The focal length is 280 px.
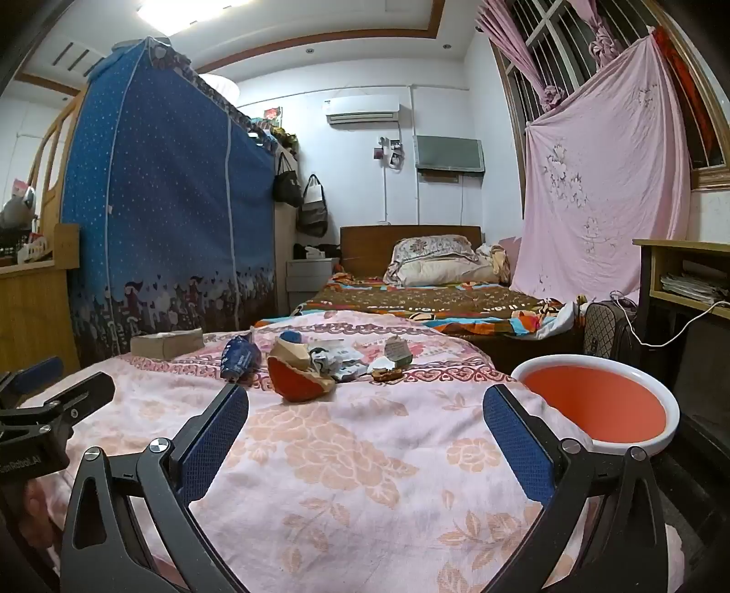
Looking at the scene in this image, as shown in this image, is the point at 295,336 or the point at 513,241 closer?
the point at 295,336

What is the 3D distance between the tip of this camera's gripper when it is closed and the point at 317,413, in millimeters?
87

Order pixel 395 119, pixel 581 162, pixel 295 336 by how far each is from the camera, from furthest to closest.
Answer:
pixel 395 119
pixel 581 162
pixel 295 336

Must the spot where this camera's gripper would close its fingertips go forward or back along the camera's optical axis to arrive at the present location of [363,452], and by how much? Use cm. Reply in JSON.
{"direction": "forward", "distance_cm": 3.3}

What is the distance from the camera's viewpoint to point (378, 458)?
0.521 ft

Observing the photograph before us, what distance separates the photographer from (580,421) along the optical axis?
344 mm

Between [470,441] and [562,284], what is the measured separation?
1.56m

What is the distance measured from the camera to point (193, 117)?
0.90 metres

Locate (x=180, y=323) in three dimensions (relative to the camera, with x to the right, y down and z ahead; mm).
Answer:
(-722, 74, 952)

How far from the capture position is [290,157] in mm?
2283

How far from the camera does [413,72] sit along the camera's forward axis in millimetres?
2396

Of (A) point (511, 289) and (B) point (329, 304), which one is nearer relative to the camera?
(B) point (329, 304)

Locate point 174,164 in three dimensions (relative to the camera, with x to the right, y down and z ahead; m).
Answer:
(-0.766, -0.568, 0.849)

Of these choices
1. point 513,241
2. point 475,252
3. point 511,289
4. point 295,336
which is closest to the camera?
point 295,336

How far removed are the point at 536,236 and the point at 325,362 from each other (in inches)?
72.40

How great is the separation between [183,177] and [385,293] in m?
1.35

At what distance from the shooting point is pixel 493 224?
7.844ft

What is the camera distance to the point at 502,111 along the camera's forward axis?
5.807ft

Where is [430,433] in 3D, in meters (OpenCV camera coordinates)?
(0.048, 0.092, 0.182)

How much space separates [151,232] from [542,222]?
2059 millimetres

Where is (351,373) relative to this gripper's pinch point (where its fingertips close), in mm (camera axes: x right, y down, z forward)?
(-12, 35, 156)

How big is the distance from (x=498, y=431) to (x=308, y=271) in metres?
2.39

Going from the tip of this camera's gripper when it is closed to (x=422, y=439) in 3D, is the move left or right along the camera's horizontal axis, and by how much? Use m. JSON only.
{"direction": "right", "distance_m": 0.041}

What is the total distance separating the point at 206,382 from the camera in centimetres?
26.6

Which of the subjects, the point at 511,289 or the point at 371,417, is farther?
the point at 511,289

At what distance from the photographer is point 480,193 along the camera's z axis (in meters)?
2.58

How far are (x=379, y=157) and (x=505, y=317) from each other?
2.29 m
